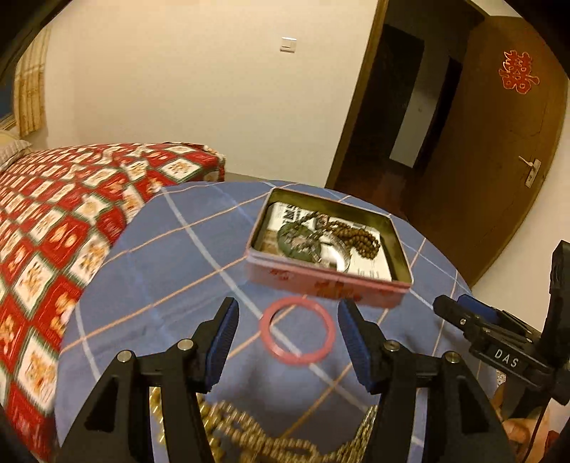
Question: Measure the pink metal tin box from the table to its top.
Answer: 4.8 cm

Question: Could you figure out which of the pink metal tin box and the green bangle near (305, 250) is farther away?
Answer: The green bangle

